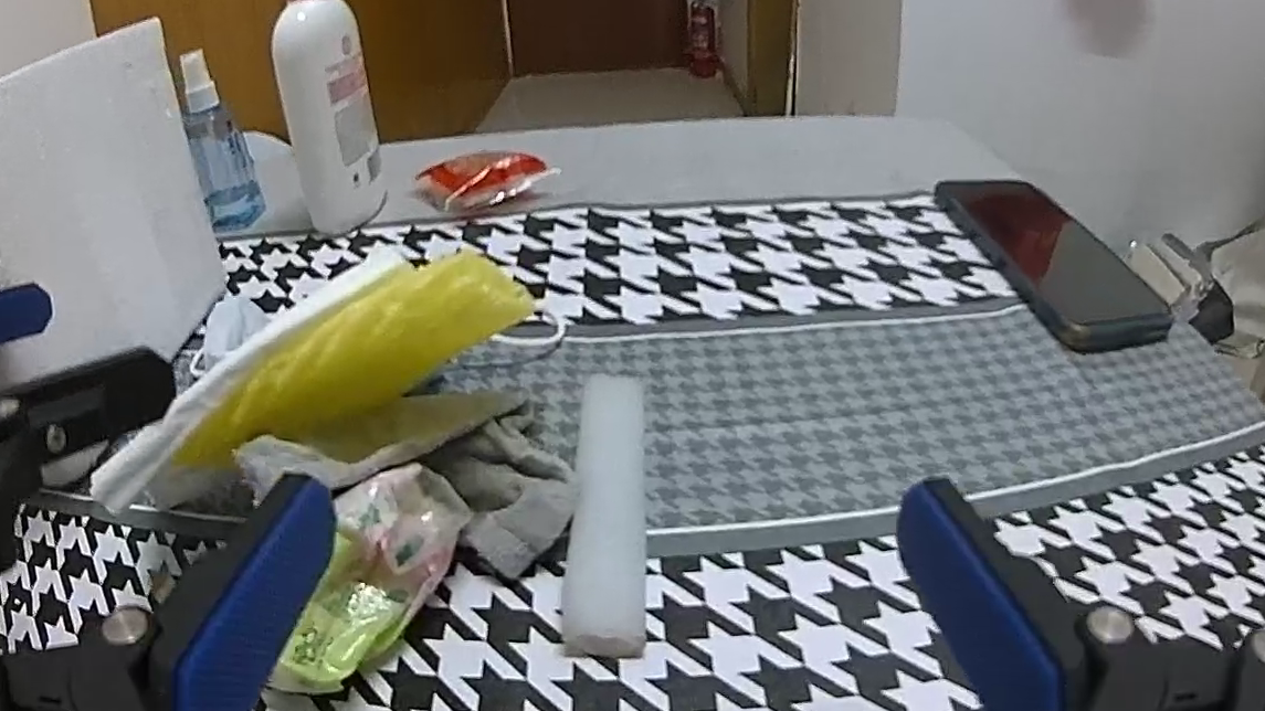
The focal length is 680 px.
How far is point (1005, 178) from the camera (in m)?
0.409
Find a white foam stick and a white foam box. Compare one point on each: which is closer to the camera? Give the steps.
White foam stick: at (603, 568), depth ≈ 17.4 cm
White foam box: at (58, 179), depth ≈ 20.7 cm
Comparison: 17.4 < 20.7
Answer: white foam stick
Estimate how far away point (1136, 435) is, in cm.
20.1
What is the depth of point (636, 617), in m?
0.163
